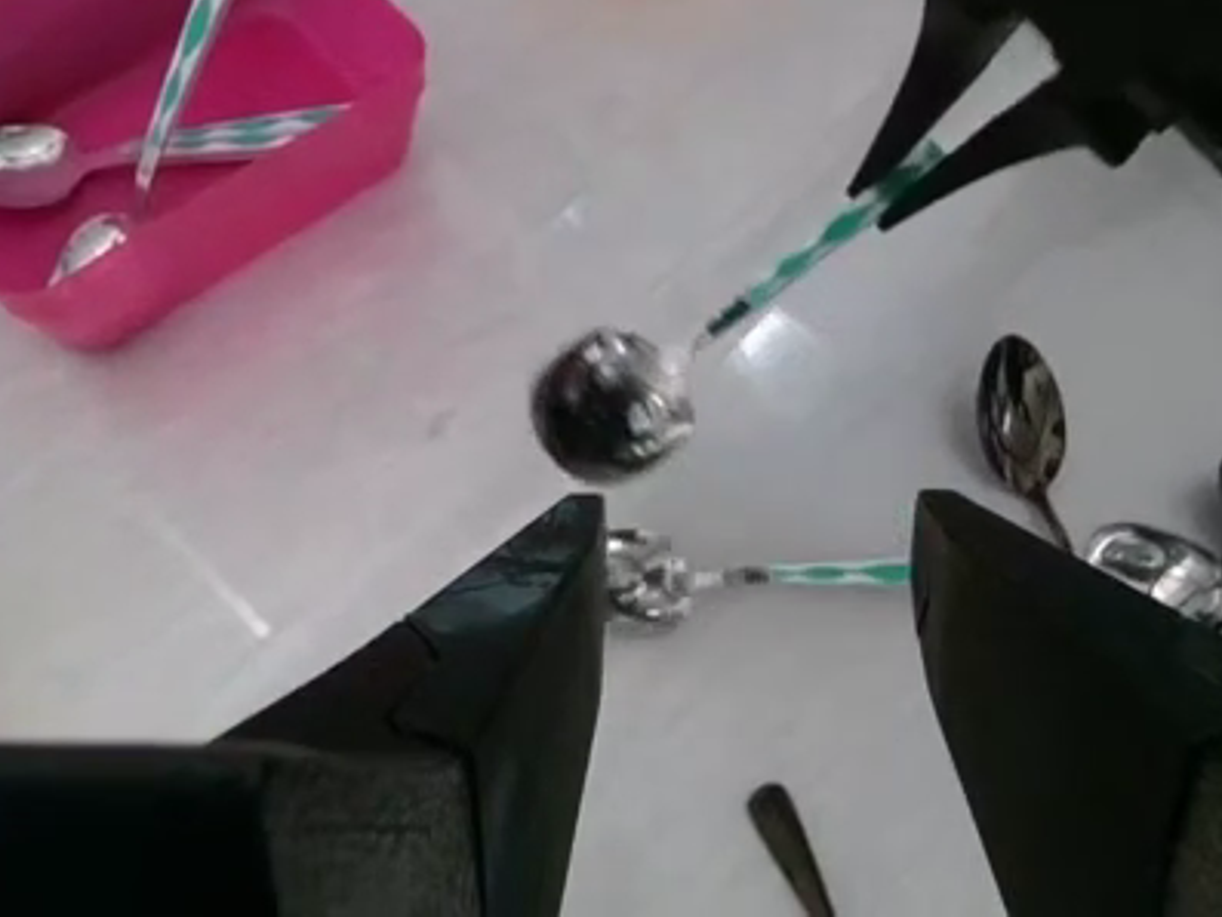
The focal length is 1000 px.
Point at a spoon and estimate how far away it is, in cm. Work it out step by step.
Location: (1020, 404)
Edges: (981, 445), (1067, 441)
Apparent span = sqrt((1067 - 981)**2 + (445 - 441)**2) = 86 px
Actual span ~ 3.6 cm
Distance = focal length * actual span / apparent span = 1000 * 3.6 / 86 = 41.9 cm
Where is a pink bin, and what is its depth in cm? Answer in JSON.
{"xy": [47, 50], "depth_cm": 40.4}
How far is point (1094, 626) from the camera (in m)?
0.072
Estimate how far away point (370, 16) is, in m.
0.419
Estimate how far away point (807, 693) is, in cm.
38.4
